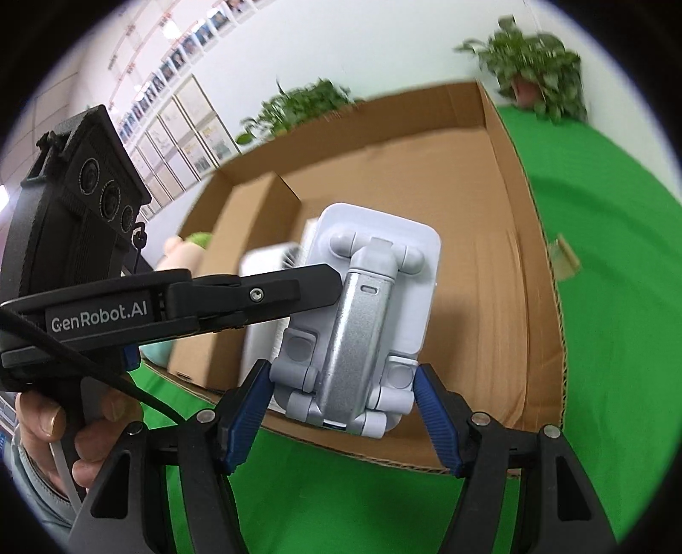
- The surface at (211, 351) vs the surface at (409, 324), which is nearer the lens?
a. the surface at (211, 351) b. the surface at (409, 324)
- b.
- The surface at (504, 285) vs the surface at (256, 392), which is nearer the lens?
a. the surface at (256, 392) b. the surface at (504, 285)
- a.
- The surface at (190, 404) vs the surface at (313, 249), which is nearer the lens?
a. the surface at (190, 404) b. the surface at (313, 249)
- b.
- Estimate how far from the lens the surface at (374, 368) is.
a. 103mm b. 71mm
- a.
- How far off is the surface at (409, 324) from the surface at (374, 368)?
a. 24mm b. 12mm
- a.
